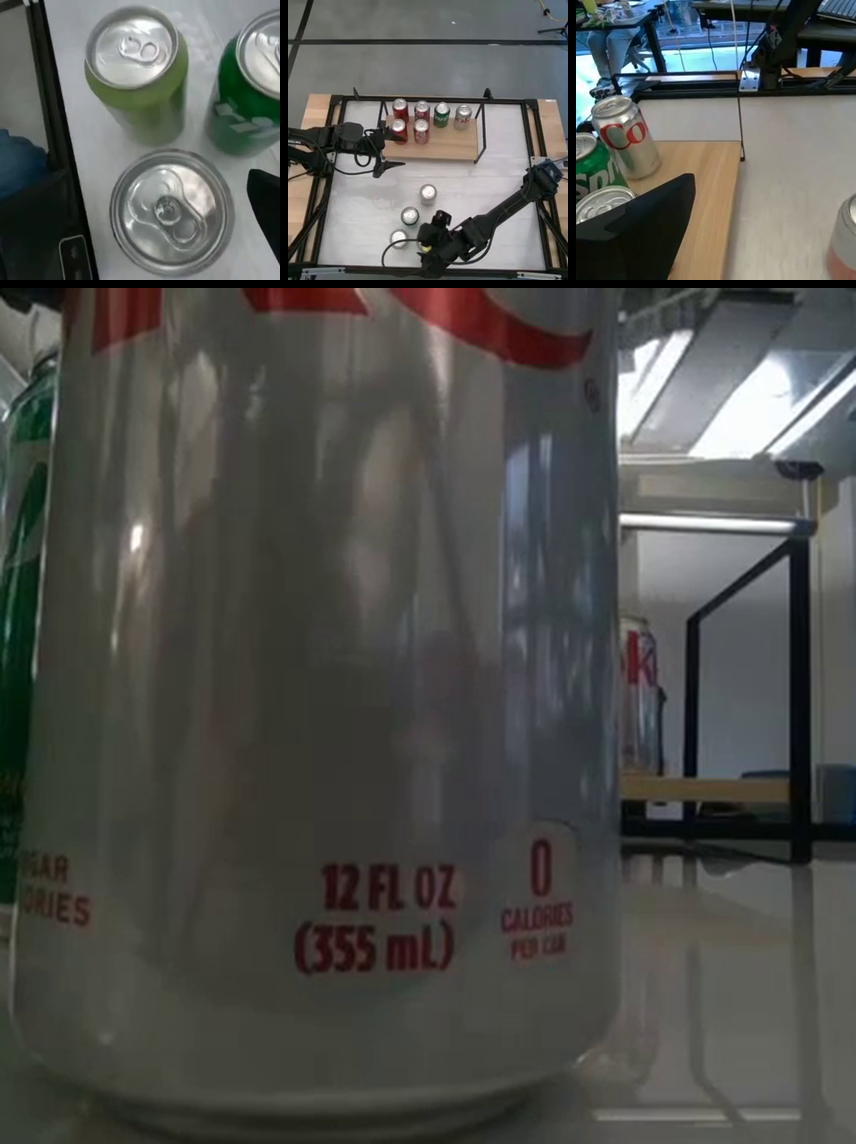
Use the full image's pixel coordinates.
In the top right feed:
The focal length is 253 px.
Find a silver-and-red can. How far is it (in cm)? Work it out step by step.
Position in the image: (625, 136)
Edge pixels: (606, 98), (645, 175)
Apparent size = sqrt((645 - 606)^2 + (175 - 98)^2) = 86 px
Real size ≈ 12.7 cm
Depth = focal length * real size / apparent size = 253 * 12.7 / 86 = 37.4 cm
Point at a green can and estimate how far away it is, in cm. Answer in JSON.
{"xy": [578, 167], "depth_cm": 26.1}
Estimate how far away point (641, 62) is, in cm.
267.2
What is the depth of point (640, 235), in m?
0.067
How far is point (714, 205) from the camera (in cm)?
35.0
